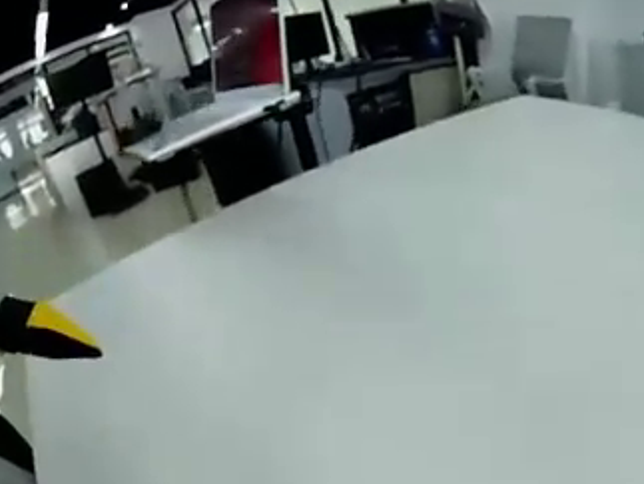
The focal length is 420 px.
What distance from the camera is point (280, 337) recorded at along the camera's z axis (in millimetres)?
308

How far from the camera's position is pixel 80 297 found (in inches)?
17.24

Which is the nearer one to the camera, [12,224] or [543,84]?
[543,84]

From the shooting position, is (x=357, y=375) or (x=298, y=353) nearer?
(x=357, y=375)

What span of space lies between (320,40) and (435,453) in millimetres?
2890

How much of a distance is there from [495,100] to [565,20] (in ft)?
2.274

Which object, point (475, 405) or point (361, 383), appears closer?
point (475, 405)

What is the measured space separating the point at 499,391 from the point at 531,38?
229.0cm

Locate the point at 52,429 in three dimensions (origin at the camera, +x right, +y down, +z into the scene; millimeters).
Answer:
(-203, 138, 249)

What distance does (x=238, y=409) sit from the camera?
249mm

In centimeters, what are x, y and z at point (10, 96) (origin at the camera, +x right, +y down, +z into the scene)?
(-378.8, -200.7, 403.0)

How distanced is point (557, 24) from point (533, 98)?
4.256 ft

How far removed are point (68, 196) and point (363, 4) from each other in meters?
3.225

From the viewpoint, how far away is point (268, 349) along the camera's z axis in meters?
0.297

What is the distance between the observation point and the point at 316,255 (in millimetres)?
407

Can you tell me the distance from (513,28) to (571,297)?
226.0 cm

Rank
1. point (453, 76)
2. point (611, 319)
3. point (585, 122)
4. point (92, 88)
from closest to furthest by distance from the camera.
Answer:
1. point (611, 319)
2. point (585, 122)
3. point (453, 76)
4. point (92, 88)

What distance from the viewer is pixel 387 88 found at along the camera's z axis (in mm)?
2114

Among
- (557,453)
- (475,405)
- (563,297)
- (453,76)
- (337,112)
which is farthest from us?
(453,76)

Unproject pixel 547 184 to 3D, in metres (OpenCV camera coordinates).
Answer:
(0.279, -0.078, 0.467)

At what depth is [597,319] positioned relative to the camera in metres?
0.254

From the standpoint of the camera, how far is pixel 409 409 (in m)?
0.226

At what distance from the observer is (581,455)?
171mm
